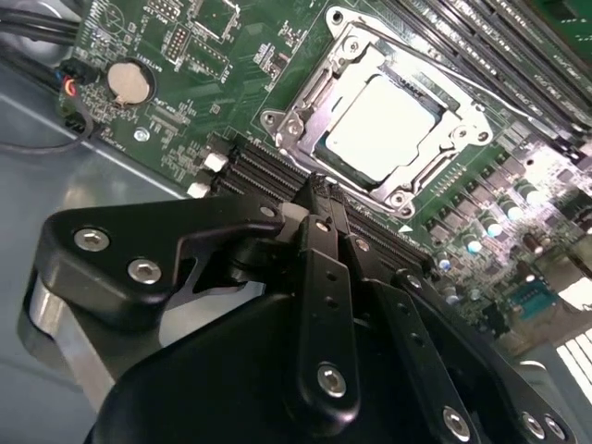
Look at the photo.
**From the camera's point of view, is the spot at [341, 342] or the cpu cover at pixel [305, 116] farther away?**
cpu cover at pixel [305, 116]

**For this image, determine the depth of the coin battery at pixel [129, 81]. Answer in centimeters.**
17.5

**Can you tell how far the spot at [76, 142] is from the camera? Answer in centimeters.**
17.5

